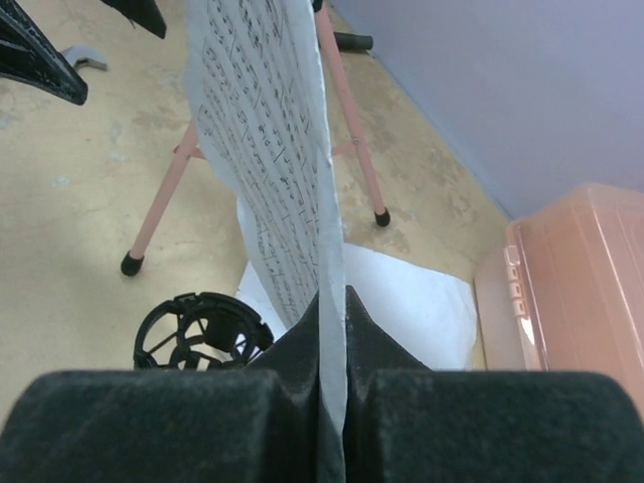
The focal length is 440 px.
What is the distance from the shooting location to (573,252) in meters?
0.403

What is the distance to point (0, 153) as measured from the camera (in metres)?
0.510

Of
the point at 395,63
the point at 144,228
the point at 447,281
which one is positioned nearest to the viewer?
the point at 144,228

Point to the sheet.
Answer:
[268,131]

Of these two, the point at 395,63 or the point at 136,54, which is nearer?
the point at 136,54

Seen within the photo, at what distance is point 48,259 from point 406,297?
39.8 cm

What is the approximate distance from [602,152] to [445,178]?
8.22 inches

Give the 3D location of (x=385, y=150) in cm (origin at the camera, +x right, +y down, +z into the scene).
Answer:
(9.7, -13.7, 65.7)

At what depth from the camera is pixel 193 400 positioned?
3.3 cm

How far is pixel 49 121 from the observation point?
547 mm

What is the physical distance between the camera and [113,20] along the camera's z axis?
2.142ft

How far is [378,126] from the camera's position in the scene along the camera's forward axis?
67.8 cm

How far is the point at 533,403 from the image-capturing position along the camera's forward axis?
0.032m

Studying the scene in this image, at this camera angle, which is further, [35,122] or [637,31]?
[35,122]

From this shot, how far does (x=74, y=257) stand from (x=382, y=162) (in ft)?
1.355

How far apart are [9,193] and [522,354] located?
0.567 meters

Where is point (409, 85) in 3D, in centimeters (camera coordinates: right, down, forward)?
(14.8, -26.5, 73.8)

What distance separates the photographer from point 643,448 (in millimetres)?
29
